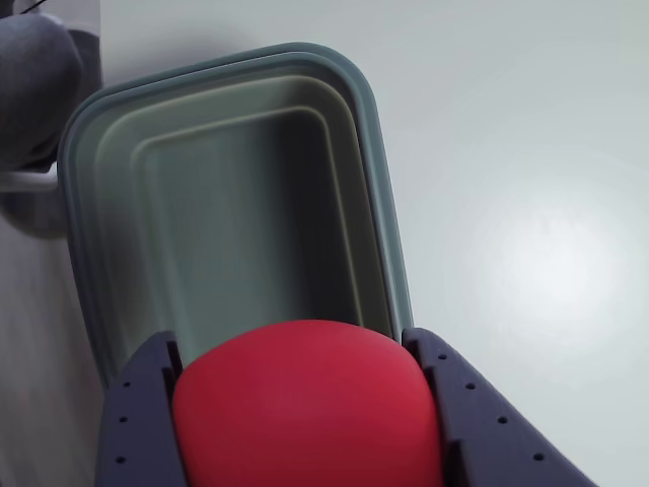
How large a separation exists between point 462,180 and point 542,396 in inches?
4.49

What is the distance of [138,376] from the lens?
4.25 inches

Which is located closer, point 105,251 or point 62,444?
point 105,251

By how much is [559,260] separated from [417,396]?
17.3 centimetres

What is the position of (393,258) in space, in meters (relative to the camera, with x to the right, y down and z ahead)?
(0.009, 0.006, 0.183)

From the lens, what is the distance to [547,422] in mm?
256

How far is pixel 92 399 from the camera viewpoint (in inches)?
46.91

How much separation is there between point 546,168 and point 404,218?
7.3 centimetres

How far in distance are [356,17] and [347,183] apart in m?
0.10

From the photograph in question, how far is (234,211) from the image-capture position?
23.5 centimetres

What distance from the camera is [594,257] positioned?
25.4 centimetres

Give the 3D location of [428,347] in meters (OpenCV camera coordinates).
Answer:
(0.015, 0.025, 0.125)

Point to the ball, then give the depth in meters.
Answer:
(304,406), 0.094 meters

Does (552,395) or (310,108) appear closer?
(310,108)

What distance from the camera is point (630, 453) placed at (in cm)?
25.5

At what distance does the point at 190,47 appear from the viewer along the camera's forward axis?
0.808ft

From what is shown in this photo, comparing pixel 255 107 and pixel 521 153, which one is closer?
pixel 255 107

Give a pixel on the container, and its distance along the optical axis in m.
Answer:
[219, 193], 0.233 m

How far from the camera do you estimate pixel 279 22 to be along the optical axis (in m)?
0.25
